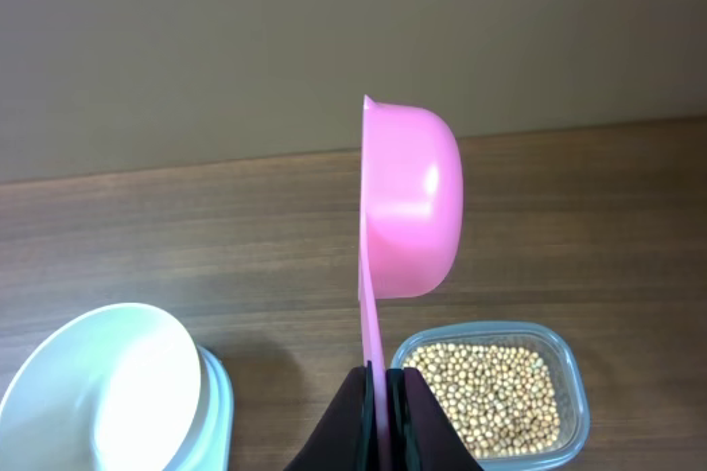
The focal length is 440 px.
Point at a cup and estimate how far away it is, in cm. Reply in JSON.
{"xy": [104, 389], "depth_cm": 41.4}
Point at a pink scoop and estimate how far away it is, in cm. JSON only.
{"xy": [410, 152], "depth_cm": 12.0}
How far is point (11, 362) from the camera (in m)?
0.484
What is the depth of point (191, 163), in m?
0.620
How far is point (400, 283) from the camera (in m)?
0.125
